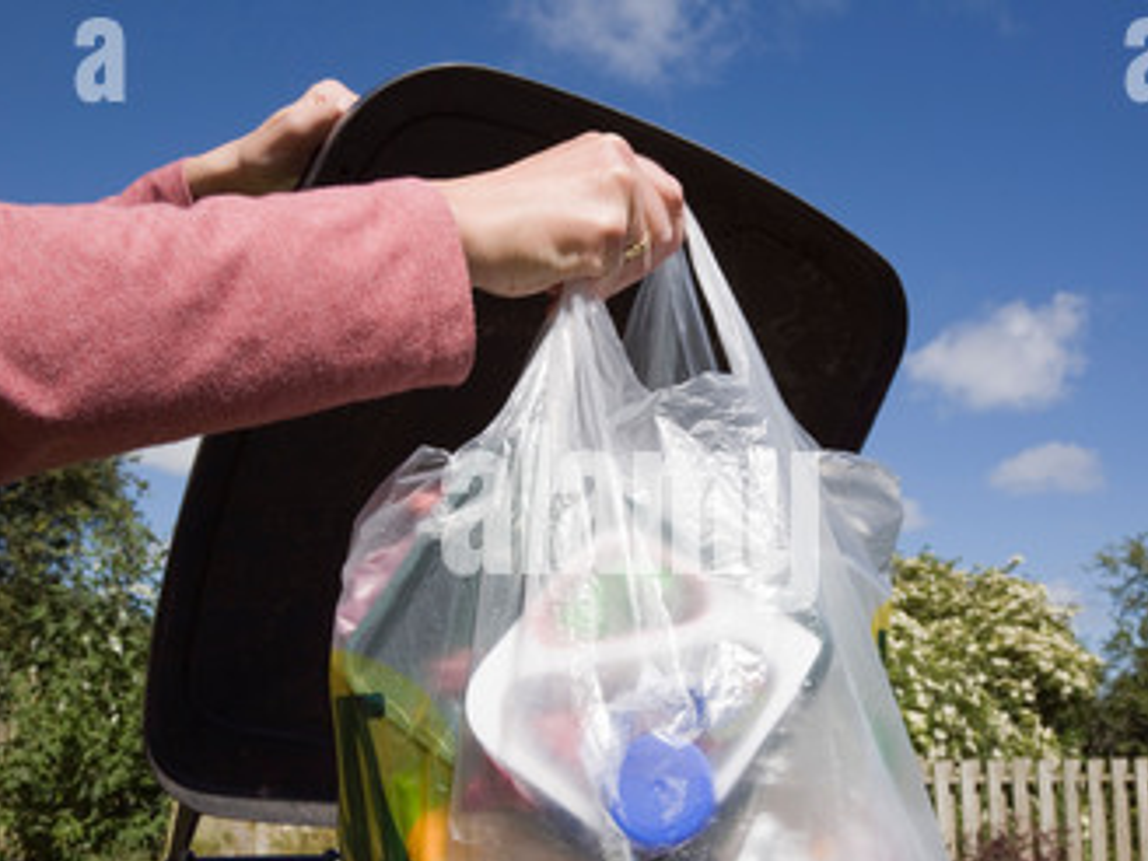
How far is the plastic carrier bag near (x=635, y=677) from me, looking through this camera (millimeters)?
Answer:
About 678 millimeters from the camera.
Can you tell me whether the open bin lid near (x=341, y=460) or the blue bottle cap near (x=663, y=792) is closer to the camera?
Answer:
Closer: the blue bottle cap
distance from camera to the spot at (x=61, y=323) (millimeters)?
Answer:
Estimated at 588 millimeters.
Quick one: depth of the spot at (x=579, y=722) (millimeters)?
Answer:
That's 668 millimeters.
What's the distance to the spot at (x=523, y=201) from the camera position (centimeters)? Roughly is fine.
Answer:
Around 68 centimeters.
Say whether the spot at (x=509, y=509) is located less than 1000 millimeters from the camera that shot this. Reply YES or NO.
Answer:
YES.
